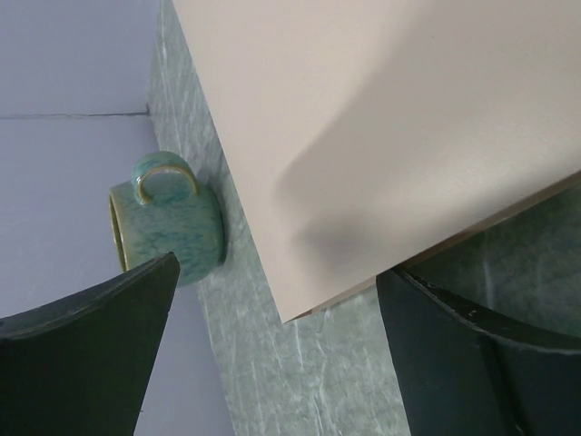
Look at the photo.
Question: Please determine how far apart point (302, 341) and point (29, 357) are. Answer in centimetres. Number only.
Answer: 18.5

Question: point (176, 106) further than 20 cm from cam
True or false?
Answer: True.

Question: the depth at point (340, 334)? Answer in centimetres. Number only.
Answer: 19.3

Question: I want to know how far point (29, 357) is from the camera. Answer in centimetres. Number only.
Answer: 6.5

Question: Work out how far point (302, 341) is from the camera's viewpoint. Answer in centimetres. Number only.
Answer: 23.2

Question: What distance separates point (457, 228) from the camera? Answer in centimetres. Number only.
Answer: 10.3

